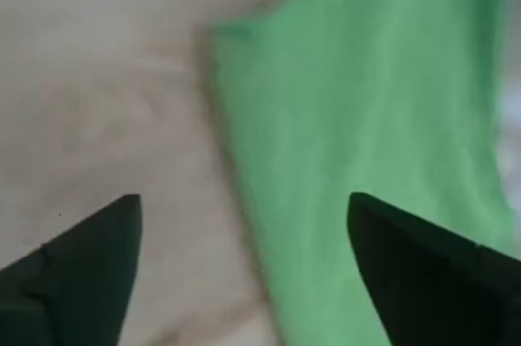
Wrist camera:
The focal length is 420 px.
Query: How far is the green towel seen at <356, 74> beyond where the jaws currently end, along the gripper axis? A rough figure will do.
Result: To be level with the green towel seen at <356, 74>, the gripper must still advance 10 cm.
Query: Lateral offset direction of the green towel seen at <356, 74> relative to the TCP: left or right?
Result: To center on the green towel seen at <356, 74>, the arm must translate right.
